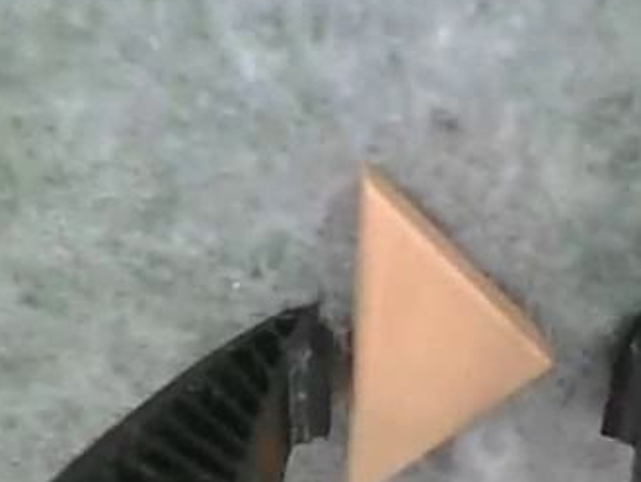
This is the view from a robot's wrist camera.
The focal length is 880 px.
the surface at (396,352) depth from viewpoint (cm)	11.2
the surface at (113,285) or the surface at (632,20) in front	surface at (632,20)
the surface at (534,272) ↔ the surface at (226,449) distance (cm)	4.4
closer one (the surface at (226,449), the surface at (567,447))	surface at (226,449)
